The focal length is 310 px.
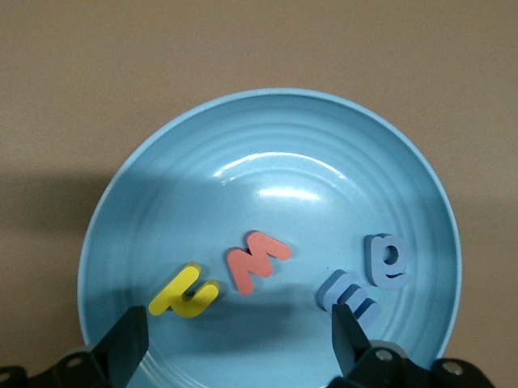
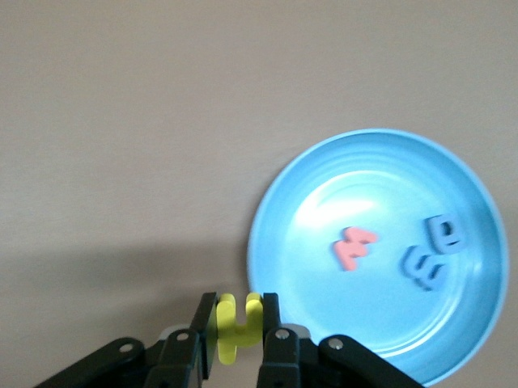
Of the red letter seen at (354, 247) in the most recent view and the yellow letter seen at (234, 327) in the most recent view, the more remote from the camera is the red letter.
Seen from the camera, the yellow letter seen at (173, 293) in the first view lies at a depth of 16 cm.
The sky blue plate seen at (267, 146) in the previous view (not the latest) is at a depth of 17 cm.
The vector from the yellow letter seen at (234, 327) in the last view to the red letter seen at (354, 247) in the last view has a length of 13 cm.
